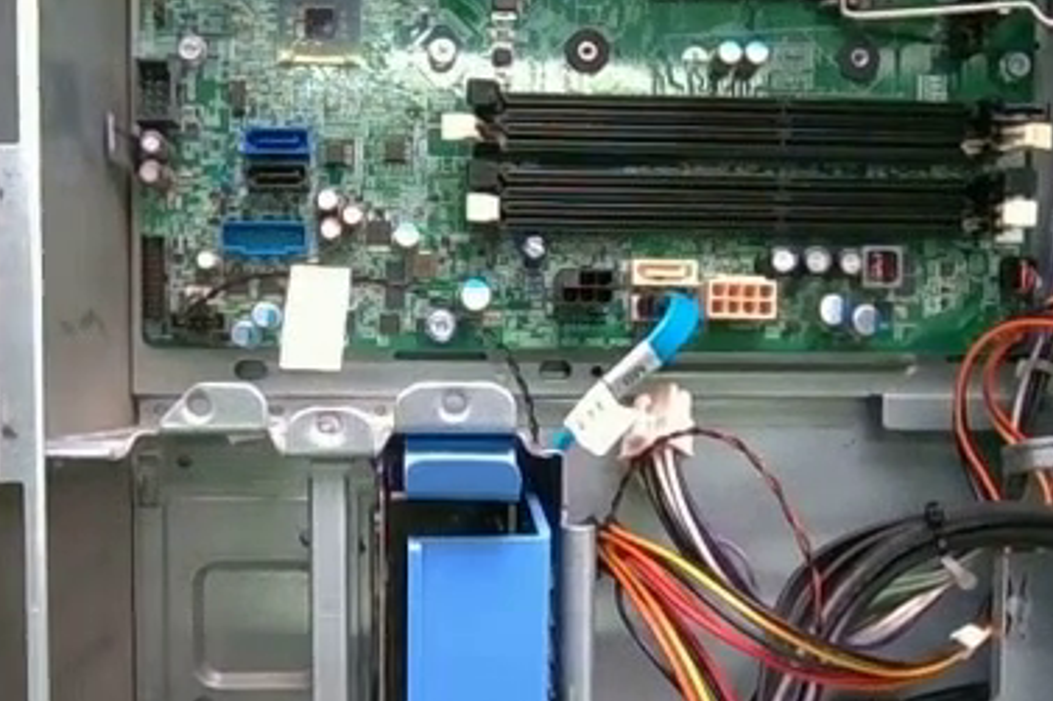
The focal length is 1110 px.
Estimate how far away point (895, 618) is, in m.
0.302
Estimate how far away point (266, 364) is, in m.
0.304
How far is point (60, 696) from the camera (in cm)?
23.7
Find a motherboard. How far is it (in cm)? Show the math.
Location: (498, 43)
Opposite edges: (138, 60), (1034, 60)
Apparent span = 1034 − 138 = 896 px
Actual span ≈ 24.4 cm
Distance from the camera = focal length × actual span ÷ apparent span = 1110 × 24.4 ÷ 896 = 30.2 cm
